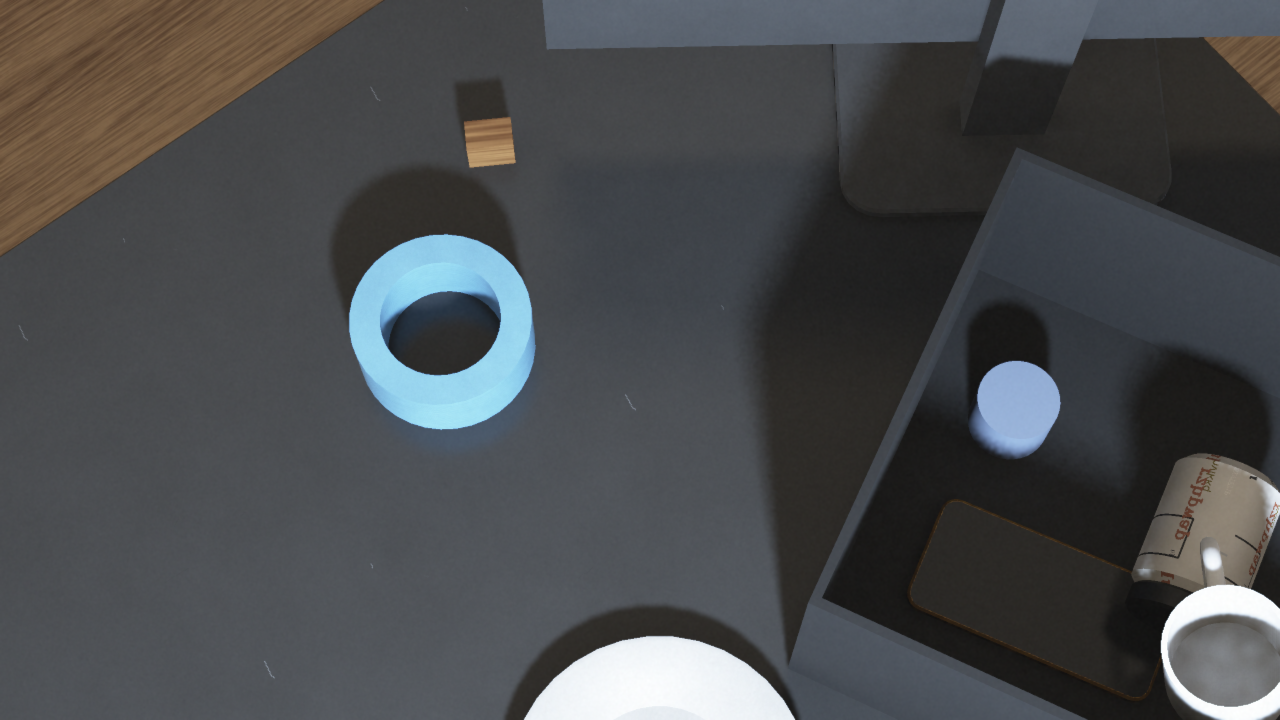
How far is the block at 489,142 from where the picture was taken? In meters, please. approximately 1.4 m
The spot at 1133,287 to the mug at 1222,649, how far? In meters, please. approximately 0.2 m
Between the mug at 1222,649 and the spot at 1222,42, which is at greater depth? the spot at 1222,42
